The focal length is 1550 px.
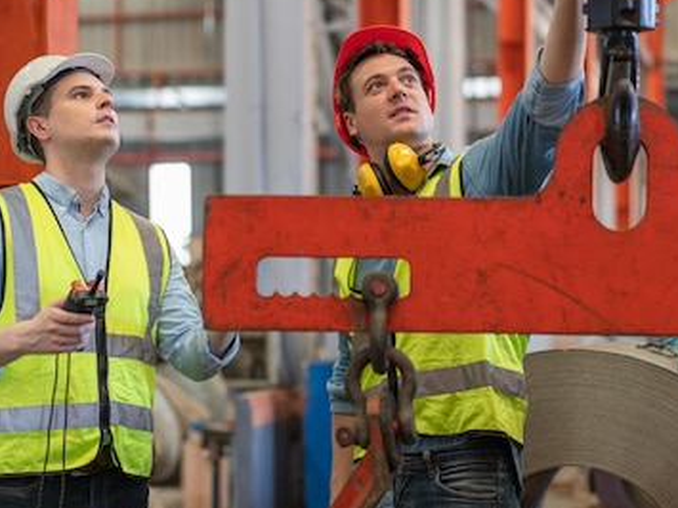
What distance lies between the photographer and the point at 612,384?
4.31 m

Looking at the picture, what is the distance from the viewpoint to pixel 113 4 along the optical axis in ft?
68.8

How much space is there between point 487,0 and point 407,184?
15226mm

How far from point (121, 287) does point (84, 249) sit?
0.10m

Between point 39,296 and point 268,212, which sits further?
point 39,296

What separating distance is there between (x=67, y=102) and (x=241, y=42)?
5388 millimetres

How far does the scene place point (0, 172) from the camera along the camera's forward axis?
17.2 ft

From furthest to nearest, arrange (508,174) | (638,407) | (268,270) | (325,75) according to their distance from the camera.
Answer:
(325,75) > (268,270) > (638,407) > (508,174)

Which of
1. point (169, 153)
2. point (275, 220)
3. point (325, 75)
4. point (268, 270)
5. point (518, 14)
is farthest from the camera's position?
point (169, 153)

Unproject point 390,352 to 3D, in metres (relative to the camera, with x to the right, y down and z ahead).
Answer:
(0.07, 0.13, 1.98)

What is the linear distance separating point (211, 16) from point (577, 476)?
1219cm

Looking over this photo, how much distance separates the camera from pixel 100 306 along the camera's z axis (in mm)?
2812

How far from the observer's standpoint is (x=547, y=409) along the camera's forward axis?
442 cm

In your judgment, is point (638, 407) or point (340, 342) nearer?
point (340, 342)

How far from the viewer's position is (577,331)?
1.99 meters

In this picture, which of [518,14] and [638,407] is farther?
[518,14]

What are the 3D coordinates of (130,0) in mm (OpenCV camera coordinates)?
(-2824, -3432, 21011)

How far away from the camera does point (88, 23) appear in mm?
20921

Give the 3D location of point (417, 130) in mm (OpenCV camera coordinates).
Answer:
(146, -230, 2895)

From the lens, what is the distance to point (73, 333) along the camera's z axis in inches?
108

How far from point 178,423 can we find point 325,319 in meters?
7.08

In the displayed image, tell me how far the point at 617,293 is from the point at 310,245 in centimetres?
40

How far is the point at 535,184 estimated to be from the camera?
266 cm
